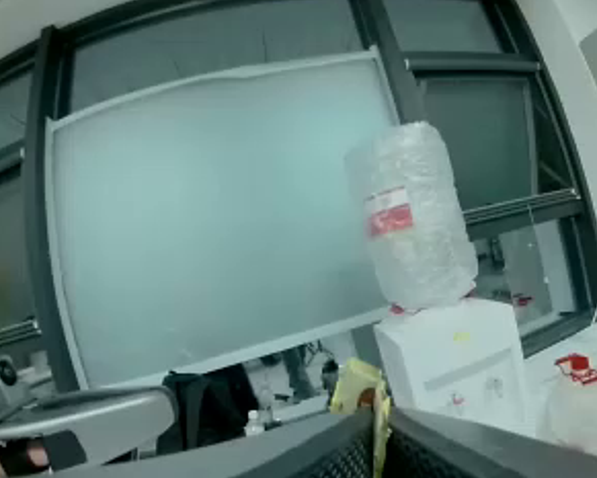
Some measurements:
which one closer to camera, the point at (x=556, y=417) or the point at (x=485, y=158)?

the point at (x=556, y=417)

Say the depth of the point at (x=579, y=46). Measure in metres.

1.00 m

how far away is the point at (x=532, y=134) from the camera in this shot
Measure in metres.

1.35 m

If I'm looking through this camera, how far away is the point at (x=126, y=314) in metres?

1.30 m

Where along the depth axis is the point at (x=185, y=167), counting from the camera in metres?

1.35 m

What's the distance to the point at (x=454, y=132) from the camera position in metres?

1.35 m

